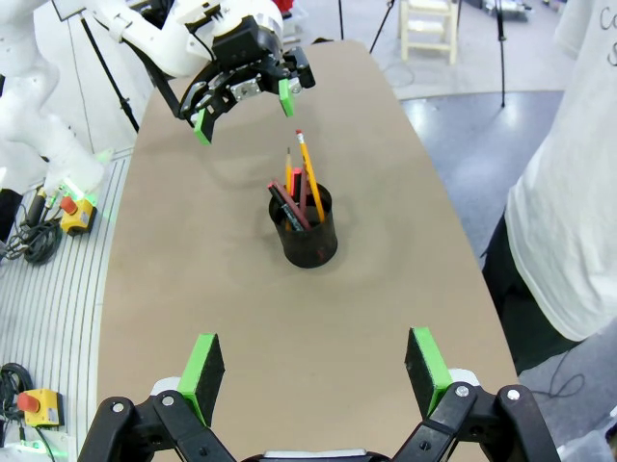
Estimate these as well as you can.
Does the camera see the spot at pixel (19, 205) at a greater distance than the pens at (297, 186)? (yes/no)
Yes

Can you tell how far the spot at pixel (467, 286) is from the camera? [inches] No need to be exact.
About 18 inches

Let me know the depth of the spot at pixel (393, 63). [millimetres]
About 2368 millimetres

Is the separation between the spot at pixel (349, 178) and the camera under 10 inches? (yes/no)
No

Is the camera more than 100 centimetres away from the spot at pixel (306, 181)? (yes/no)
No

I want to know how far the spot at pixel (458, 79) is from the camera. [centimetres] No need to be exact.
About 220 centimetres

